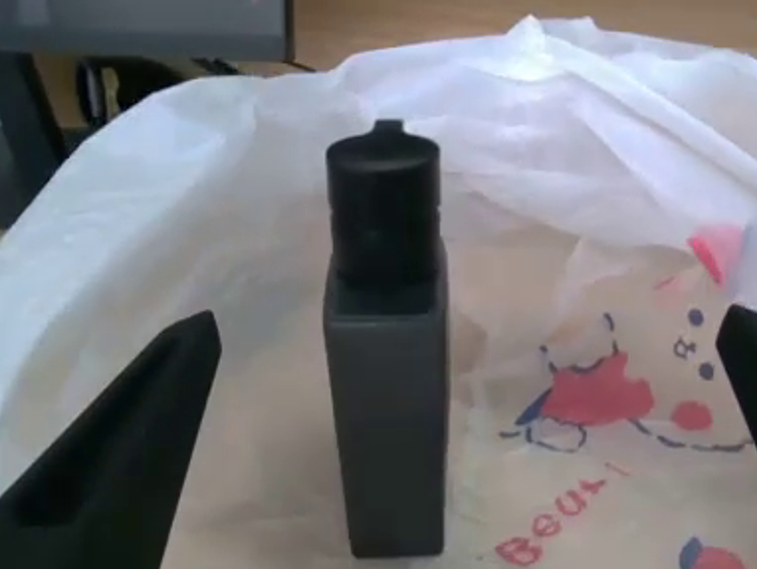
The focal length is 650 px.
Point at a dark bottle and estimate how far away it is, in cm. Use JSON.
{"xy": [385, 377], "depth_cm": 17.5}
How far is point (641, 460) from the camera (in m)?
0.252
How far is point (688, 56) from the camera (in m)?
0.239
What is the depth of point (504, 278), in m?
0.305
